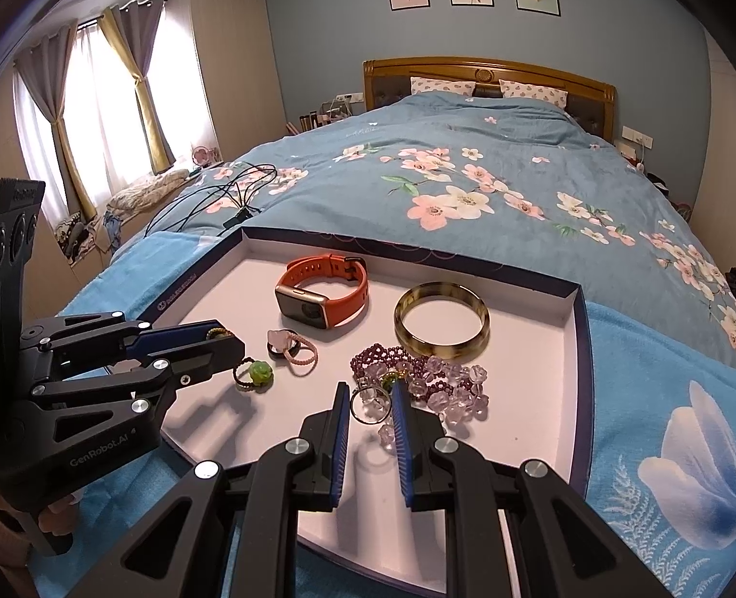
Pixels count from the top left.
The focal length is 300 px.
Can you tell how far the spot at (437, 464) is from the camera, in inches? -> 2.8 in
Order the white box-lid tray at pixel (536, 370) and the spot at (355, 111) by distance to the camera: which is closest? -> The white box-lid tray at pixel (536, 370)
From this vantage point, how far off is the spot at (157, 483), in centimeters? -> 11.7 cm
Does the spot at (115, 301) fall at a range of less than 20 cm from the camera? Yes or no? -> No
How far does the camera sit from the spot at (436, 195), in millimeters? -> 453 mm
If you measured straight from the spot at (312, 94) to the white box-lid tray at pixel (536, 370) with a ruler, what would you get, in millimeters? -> 2827 mm
